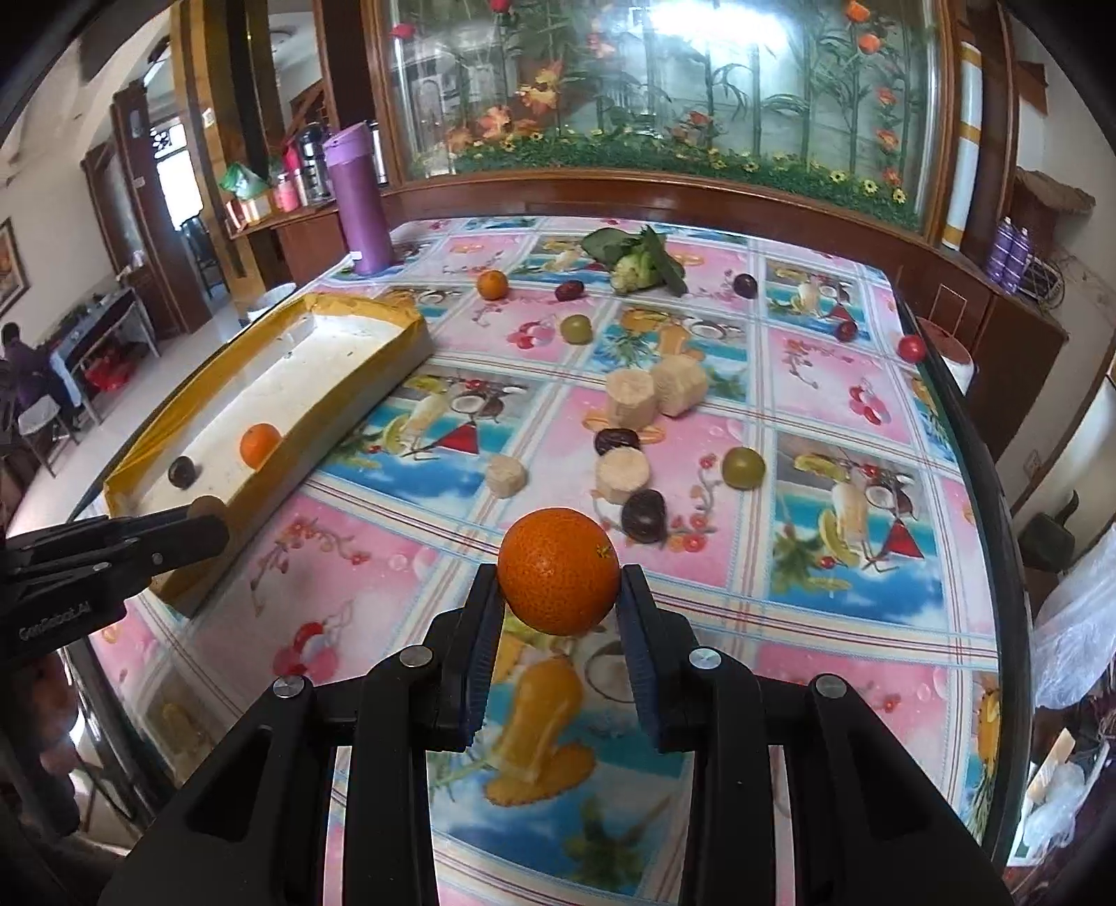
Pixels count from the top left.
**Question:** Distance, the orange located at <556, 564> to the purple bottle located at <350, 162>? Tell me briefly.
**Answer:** Close to 57.7 cm.

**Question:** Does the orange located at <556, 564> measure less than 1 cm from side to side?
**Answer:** Nope.

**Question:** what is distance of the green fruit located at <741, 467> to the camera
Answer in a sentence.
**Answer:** It's 22.2 cm away.

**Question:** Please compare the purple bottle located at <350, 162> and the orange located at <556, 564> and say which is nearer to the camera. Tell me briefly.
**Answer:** the orange

